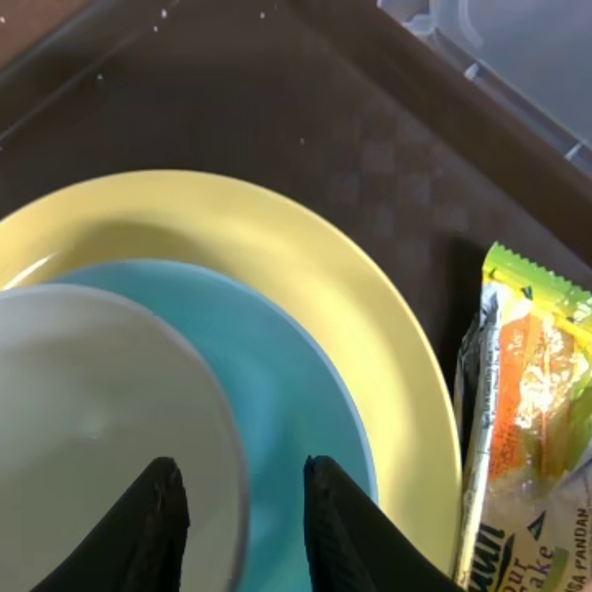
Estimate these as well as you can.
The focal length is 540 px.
> To centre the snack wrapper, which direction would be counterproductive to pan, left or right?
left
> If this photo were flipped vertically, which side would the snack wrapper be on, left or right?
right
